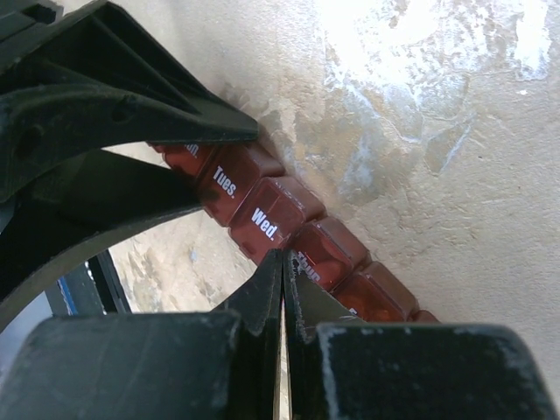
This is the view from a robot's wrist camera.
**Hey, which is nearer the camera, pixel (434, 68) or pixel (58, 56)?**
pixel (58, 56)

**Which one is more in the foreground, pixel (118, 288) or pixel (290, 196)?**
pixel (290, 196)

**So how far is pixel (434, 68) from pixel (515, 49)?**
about 2.5 cm

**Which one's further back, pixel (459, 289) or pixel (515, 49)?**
pixel (459, 289)

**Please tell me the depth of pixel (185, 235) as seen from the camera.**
about 23.1 cm

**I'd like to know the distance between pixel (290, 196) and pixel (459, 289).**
about 8.0 cm

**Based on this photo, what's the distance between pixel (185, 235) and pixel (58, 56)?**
about 14.5 cm

